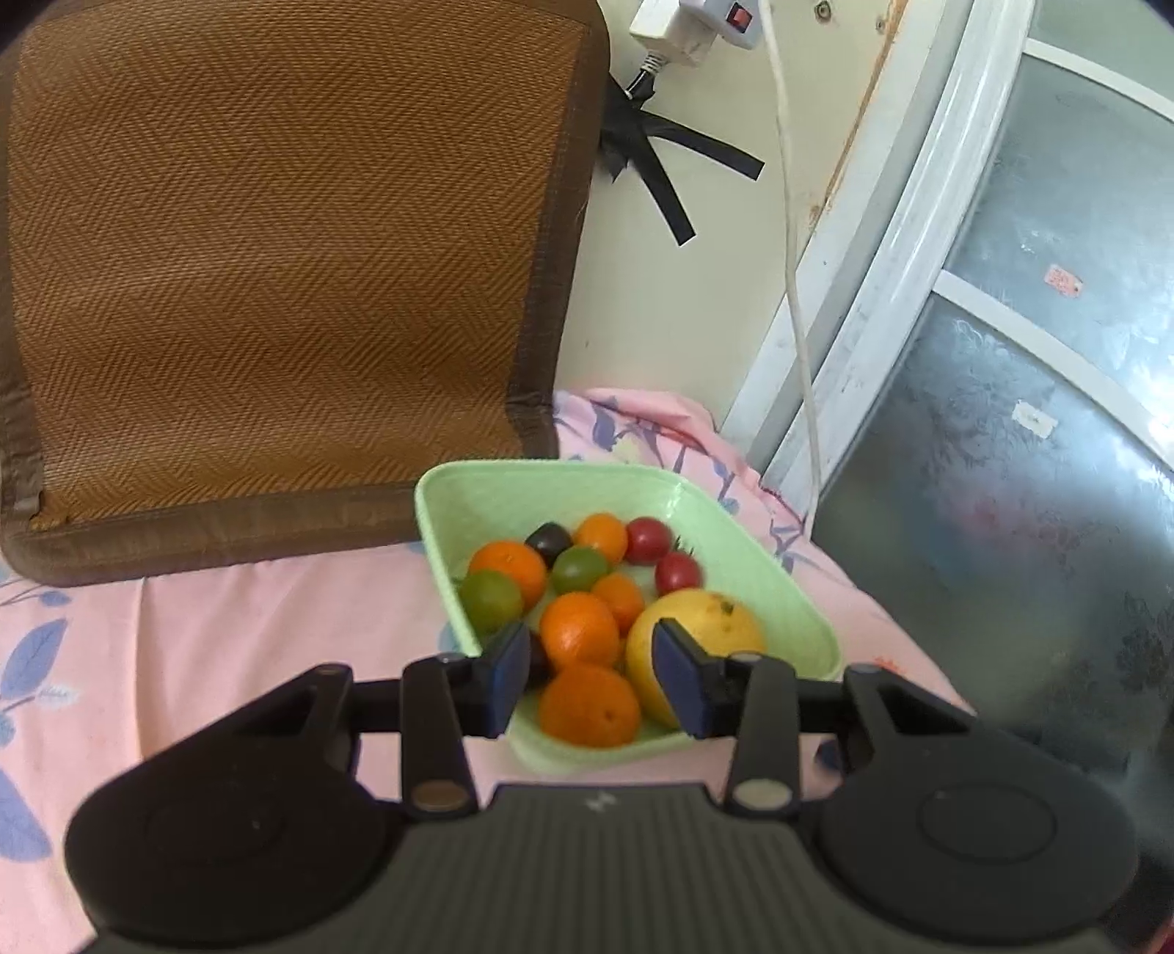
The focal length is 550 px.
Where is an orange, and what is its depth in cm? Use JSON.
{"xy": [588, 707], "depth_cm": 18.4}
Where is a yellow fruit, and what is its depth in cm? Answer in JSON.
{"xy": [715, 621], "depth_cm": 21.9}
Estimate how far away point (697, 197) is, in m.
0.379
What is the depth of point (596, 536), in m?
0.304
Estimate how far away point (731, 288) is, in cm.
46.3
